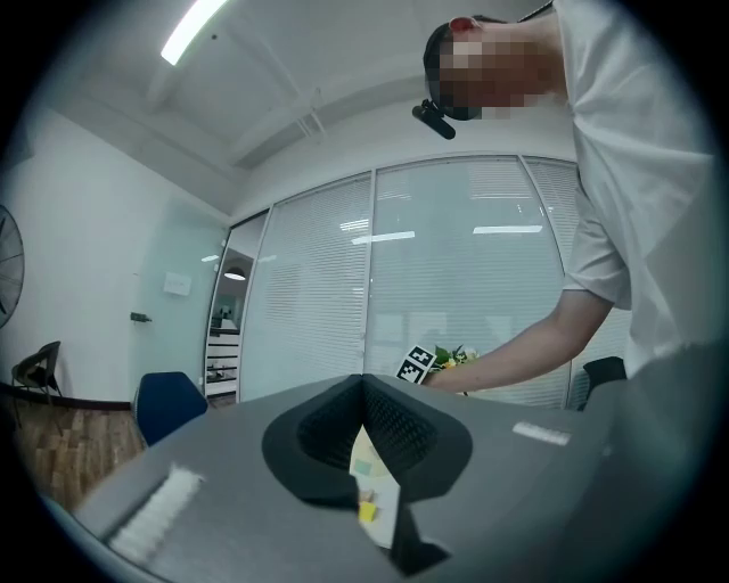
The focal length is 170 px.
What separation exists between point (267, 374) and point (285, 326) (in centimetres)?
40.2

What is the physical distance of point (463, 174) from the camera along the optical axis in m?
0.92

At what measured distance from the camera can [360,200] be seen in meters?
1.16

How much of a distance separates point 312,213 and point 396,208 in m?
0.71

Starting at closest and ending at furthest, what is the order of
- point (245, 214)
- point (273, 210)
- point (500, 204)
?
1. point (500, 204)
2. point (273, 210)
3. point (245, 214)

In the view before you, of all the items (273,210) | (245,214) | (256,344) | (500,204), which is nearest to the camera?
(500,204)

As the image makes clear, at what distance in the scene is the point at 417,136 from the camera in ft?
3.67

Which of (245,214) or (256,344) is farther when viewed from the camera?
(245,214)

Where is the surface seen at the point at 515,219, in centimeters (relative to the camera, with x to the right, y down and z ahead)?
(84.3, -39.9, 73.8)

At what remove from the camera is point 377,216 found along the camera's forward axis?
3.500 ft

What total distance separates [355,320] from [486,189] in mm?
1126

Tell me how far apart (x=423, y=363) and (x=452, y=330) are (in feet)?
1.57

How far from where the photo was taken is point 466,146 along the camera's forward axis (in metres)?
0.94

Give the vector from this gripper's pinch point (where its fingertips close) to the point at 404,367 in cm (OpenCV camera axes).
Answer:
(8.8, 12.9, 27.3)

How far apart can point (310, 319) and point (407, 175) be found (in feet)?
3.90

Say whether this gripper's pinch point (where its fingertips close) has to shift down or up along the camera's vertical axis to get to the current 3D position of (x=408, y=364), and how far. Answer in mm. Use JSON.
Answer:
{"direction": "down", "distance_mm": 123}

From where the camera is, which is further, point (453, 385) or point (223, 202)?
point (223, 202)

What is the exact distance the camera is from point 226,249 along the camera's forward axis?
1.90 metres

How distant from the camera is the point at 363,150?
128.7 centimetres

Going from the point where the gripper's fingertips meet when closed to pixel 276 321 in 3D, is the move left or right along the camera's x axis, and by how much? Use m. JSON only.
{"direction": "left", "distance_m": 0.655}

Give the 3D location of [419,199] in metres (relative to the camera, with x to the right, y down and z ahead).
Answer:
(0.348, -0.572, 0.984)

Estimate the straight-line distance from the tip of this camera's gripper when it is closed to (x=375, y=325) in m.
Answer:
0.80

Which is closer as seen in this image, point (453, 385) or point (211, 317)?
point (453, 385)

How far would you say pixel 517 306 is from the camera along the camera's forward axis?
0.66 metres

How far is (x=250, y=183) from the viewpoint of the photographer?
6.669 feet

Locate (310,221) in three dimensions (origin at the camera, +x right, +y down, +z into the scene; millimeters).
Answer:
(-435, -558, 1301)

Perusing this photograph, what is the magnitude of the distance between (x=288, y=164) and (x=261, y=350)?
6.785ft
